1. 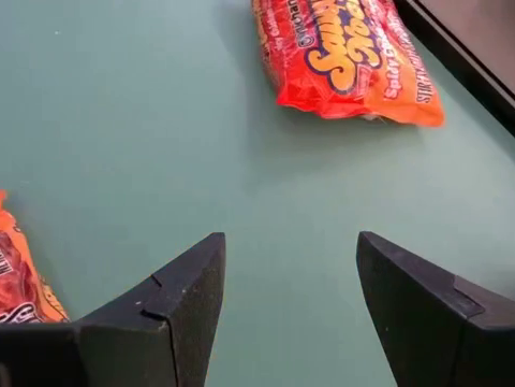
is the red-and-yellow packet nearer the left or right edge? right
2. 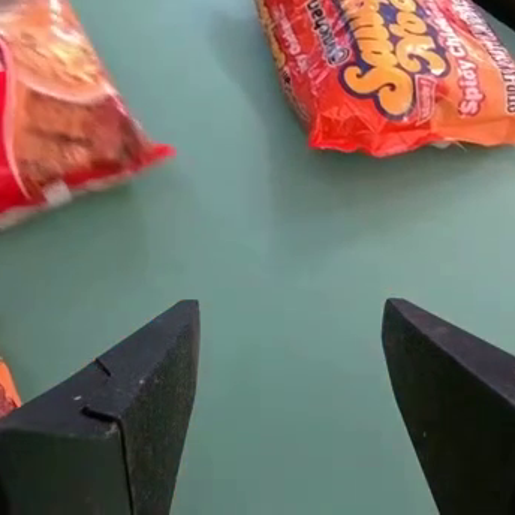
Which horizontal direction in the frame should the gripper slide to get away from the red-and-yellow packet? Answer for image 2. left
